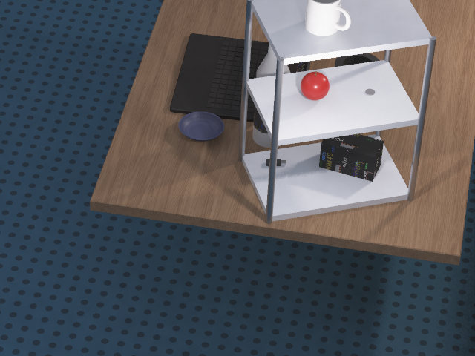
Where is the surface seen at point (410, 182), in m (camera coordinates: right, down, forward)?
(0.381, 0.011, 3.921)

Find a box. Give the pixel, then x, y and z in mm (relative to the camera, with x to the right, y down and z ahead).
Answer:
(352, 155), at (254, -50, 3949)

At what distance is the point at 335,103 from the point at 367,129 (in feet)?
0.33

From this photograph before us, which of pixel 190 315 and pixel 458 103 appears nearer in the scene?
pixel 458 103

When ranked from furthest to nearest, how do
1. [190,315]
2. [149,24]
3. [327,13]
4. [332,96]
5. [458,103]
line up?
[149,24] → [190,315] → [458,103] → [332,96] → [327,13]

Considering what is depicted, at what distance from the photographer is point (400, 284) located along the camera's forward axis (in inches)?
182.67

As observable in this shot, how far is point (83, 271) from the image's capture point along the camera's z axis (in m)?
4.62

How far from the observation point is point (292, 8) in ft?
12.25

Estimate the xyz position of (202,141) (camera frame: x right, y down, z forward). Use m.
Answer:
(-0.079, -0.084, 4.061)

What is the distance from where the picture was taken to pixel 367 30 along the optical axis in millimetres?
3685

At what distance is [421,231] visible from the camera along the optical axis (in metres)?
3.88

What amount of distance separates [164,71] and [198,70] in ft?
0.27

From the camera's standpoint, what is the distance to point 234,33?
4.41 metres

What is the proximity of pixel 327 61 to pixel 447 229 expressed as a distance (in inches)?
25.34

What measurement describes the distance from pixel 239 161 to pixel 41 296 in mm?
799

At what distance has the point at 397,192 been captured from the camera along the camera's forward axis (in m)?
3.95

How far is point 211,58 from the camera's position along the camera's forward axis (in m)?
4.30

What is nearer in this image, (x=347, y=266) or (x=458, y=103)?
(x=458, y=103)
